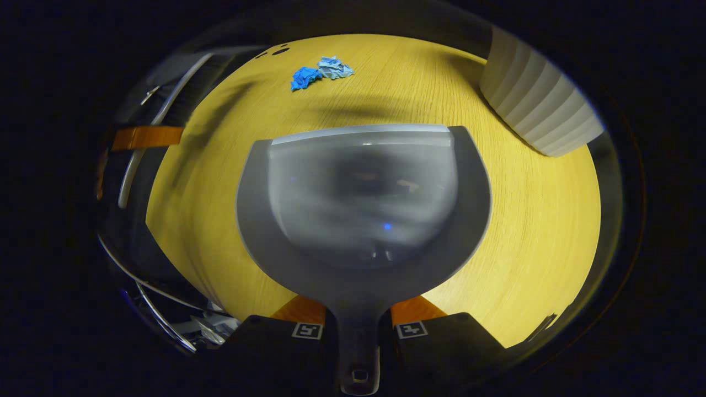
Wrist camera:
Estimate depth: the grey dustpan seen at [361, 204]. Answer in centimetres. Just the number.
14.5
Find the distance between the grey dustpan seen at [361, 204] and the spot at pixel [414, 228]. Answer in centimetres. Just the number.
4.9
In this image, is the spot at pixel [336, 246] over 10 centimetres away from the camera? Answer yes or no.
yes
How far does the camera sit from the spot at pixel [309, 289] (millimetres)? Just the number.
102
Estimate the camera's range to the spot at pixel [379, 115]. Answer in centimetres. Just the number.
16.6
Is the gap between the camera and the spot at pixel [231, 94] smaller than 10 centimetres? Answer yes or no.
no
